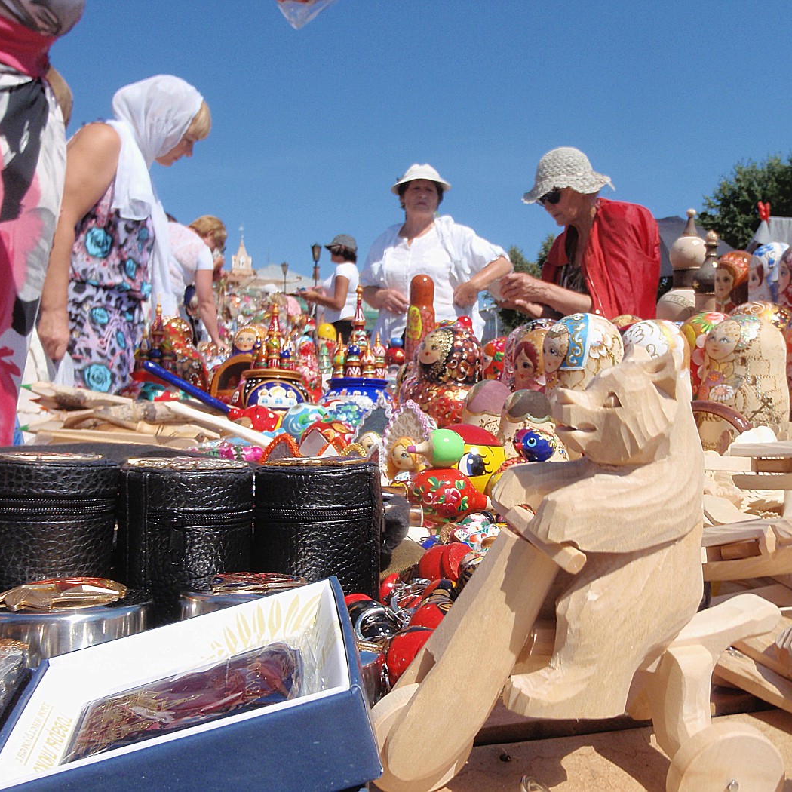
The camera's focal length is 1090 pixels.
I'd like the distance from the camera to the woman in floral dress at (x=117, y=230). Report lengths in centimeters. 328.0 centimeters
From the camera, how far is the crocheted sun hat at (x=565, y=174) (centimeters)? 340.6 centimeters
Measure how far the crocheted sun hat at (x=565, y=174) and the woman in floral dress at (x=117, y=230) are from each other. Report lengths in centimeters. 138.5 centimeters
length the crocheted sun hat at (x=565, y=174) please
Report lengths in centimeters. 28.0 centimeters
